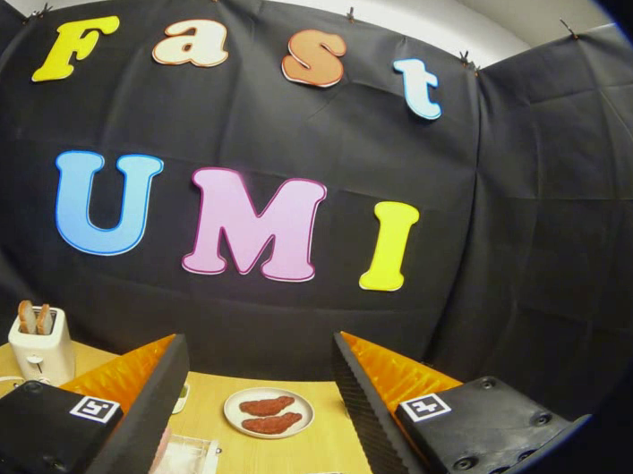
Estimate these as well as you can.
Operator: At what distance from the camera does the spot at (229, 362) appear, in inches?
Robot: 29.4
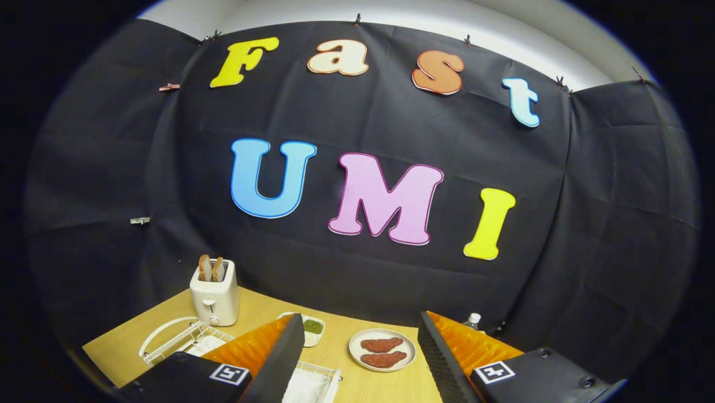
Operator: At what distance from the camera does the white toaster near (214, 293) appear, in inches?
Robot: 19.1
